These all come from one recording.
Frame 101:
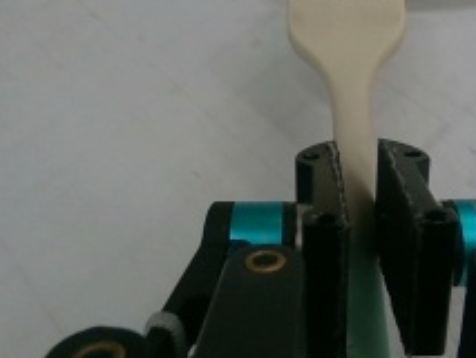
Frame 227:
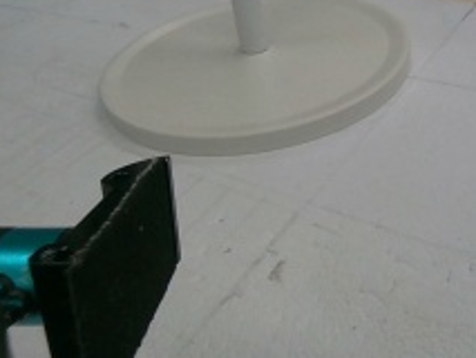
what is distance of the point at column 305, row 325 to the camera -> 17cm
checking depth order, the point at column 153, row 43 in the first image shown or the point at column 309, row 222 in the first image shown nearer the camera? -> the point at column 309, row 222 in the first image shown
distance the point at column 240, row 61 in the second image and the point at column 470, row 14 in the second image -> 18cm
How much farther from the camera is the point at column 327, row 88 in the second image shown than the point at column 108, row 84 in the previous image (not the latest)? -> 9cm
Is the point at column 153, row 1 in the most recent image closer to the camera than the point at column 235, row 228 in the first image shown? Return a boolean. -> false
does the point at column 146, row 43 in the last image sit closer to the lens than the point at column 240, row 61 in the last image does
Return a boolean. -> false
